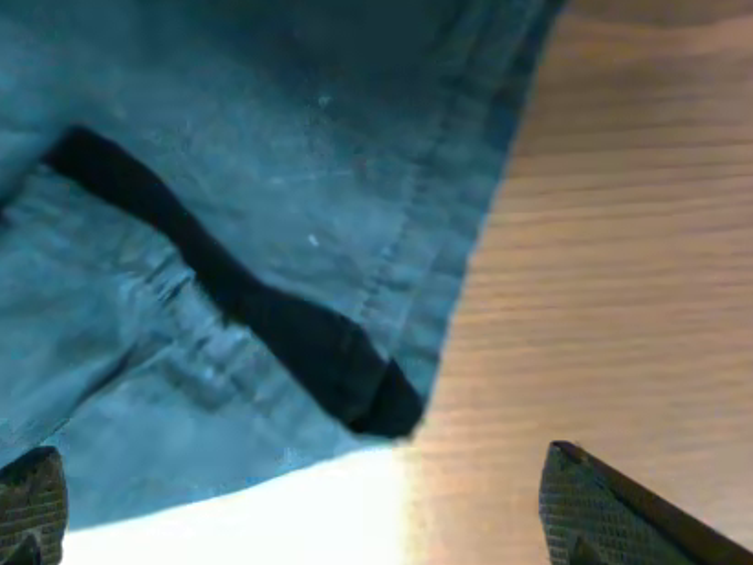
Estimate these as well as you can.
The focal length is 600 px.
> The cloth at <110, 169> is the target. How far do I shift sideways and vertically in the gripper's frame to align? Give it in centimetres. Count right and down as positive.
[-4.5, -3.6]
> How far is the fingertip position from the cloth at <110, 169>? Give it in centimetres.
8.7
